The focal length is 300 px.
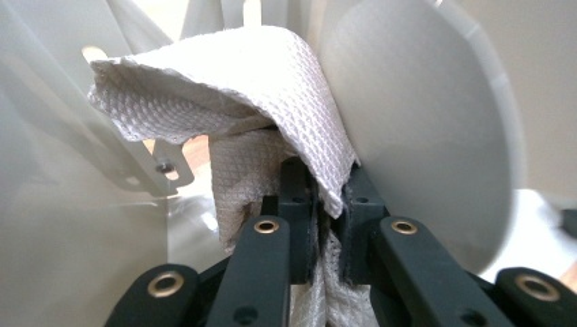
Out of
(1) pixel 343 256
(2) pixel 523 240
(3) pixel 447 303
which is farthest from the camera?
(2) pixel 523 240

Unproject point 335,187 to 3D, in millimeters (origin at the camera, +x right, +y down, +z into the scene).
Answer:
(14, 7, 87)

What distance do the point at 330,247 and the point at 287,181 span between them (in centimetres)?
2.3

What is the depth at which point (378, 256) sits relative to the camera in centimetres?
7.3

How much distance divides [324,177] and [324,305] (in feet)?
0.123

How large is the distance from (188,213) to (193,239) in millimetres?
17

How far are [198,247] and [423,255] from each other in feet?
0.482

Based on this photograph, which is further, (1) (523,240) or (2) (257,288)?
(1) (523,240)

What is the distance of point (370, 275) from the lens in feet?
0.258

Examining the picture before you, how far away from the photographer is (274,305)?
0.050m

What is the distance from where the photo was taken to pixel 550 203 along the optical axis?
0.204 meters

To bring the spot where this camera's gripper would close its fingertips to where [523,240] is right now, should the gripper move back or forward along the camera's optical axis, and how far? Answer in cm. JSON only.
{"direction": "forward", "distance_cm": 8.0}

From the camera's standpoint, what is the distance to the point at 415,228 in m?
0.071

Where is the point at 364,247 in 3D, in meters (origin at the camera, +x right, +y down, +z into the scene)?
(0.020, 0.022, 0.079)

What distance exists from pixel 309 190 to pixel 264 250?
27mm

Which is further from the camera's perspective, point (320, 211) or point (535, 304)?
point (320, 211)

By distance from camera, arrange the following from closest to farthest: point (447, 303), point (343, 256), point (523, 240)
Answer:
point (447, 303) → point (343, 256) → point (523, 240)

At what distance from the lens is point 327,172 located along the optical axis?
87mm

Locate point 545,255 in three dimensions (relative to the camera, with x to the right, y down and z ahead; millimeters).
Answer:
(165, 59, 189)

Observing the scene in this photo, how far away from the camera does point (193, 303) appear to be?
56 mm

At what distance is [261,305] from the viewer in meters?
0.050

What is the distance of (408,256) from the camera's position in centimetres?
6.1

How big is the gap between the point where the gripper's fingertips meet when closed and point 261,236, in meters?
0.050

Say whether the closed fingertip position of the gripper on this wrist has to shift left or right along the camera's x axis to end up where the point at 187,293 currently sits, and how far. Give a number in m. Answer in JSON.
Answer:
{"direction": "left", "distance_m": 0.029}

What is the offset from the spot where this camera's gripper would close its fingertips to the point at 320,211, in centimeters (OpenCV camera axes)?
(0.0, 0.7, -2.2)

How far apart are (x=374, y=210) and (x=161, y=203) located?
0.492ft
